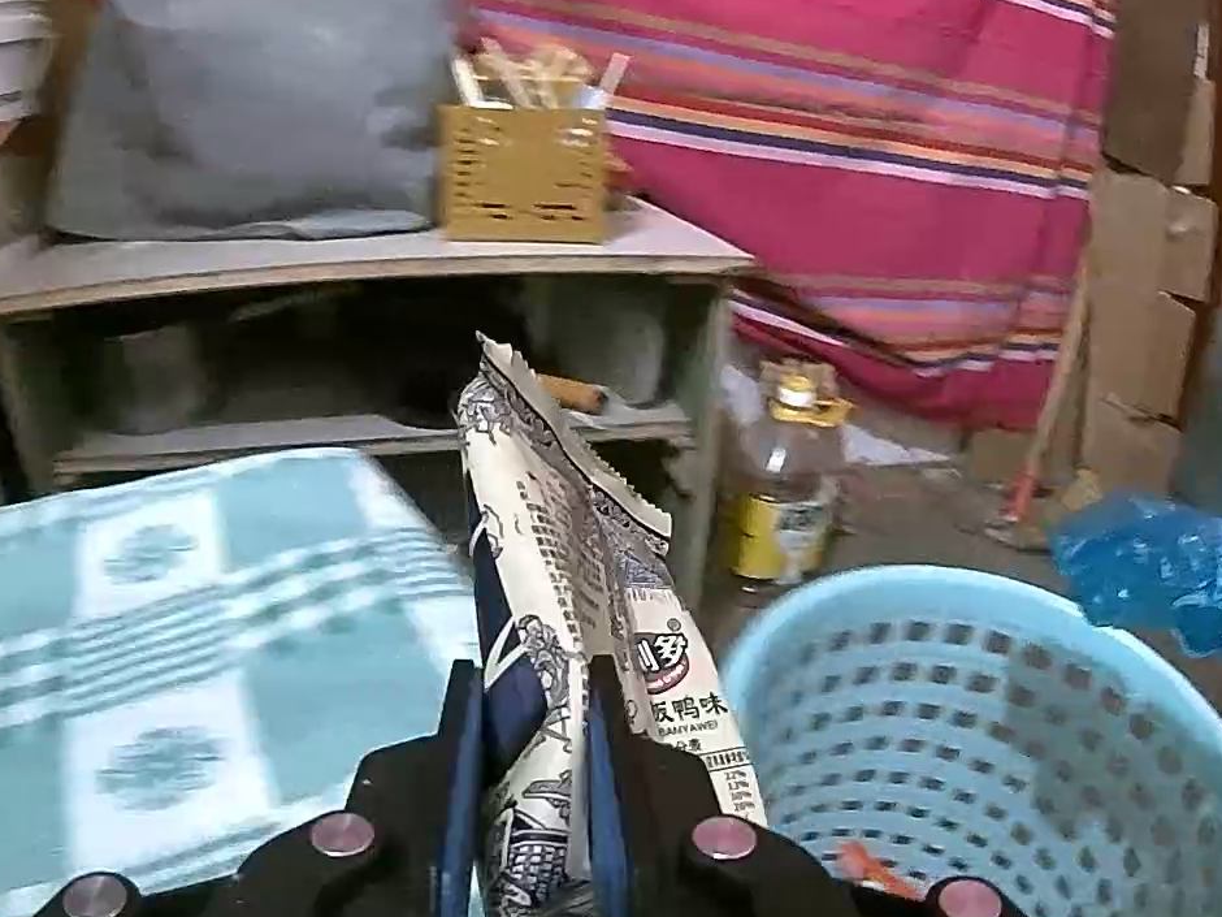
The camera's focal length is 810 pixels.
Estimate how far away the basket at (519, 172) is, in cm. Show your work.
Physical size ≈ 16.0 cm
Edges: (439, 171), (607, 176)
Size in pixels = √((607 − 439)² + (176 − 171)²) = 168 px
Depth = focal length × physical size ÷ size in pixels = 810 × 16.0 ÷ 168 = 77.1 cm
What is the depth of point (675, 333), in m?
0.835
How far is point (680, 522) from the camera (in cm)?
92.4
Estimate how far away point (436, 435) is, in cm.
83.2
